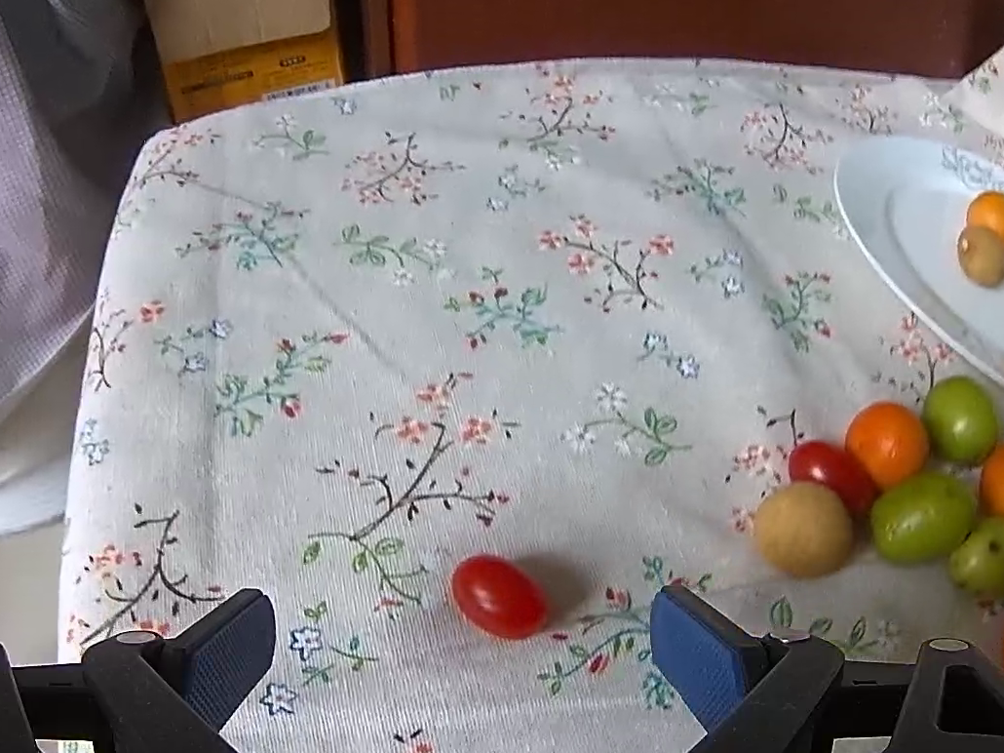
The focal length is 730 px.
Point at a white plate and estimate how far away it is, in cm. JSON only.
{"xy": [904, 192], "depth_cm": 31.7}
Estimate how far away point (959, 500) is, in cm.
18.5
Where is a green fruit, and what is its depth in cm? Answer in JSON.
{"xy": [920, 518], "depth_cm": 18.6}
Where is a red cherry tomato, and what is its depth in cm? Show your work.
Pixel: (498, 597)
Opposite edges: (456, 567), (541, 628)
Size in pixels = sqrt((541 - 456)^2 + (628 - 567)^2) = 105 px
Actual size: about 2.7 cm
Distance = focal length * actual size / size in pixels = 730 * 2.7 / 105 = 18.8 cm
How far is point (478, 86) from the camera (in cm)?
35.3
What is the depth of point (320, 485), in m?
0.218
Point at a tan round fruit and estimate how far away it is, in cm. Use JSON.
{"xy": [801, 523], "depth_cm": 18.8}
